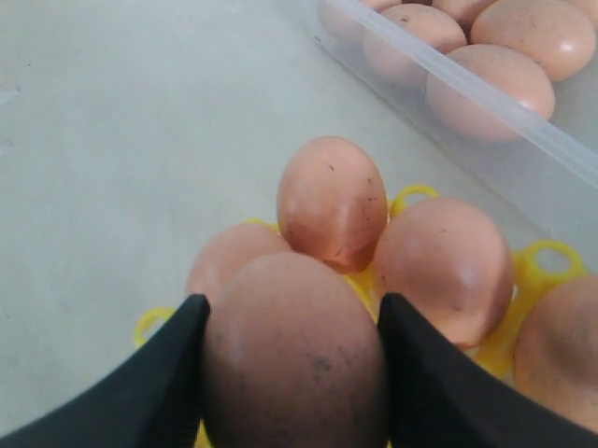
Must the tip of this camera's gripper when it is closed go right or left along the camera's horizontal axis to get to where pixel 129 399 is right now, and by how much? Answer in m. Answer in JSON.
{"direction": "left", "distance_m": 0.026}

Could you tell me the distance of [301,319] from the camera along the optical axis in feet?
0.288

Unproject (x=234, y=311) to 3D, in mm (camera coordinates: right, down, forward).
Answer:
(-13, 22, 93)

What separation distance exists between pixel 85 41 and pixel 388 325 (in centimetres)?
43.3

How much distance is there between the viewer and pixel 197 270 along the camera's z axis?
0.153 metres

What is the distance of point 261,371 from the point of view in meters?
0.083

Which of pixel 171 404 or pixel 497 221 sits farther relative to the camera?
pixel 497 221

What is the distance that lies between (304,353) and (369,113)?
0.215 m

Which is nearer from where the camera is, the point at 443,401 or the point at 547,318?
the point at 443,401

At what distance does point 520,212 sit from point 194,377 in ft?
0.531

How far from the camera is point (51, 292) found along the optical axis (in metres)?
0.255

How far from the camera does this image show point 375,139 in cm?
26.4

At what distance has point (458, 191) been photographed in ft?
0.745

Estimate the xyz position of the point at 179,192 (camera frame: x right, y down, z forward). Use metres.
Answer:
(-0.071, -0.007, 0.278)

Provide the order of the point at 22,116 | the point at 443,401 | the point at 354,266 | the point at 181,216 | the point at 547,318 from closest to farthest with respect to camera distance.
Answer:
1. the point at 443,401
2. the point at 547,318
3. the point at 354,266
4. the point at 181,216
5. the point at 22,116

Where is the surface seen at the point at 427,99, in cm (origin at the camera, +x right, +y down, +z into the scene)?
(6.2, -5.0, 22.1)

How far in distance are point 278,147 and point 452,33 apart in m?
0.114

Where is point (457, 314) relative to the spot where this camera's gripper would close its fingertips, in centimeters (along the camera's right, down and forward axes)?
(4.2, -0.3, 0.1)

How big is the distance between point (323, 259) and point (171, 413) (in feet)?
0.276

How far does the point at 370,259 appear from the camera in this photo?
16.2 centimetres

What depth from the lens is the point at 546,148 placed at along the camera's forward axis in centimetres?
16.0

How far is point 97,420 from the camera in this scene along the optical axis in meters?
0.067

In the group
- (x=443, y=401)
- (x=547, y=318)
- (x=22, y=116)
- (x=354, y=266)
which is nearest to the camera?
(x=443, y=401)

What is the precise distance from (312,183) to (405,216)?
0.036m

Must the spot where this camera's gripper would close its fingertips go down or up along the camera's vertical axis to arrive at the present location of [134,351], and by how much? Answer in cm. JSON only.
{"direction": "down", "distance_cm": 3.8}

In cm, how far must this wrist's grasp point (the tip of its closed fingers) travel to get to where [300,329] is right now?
3.5

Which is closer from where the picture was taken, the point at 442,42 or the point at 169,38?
the point at 442,42
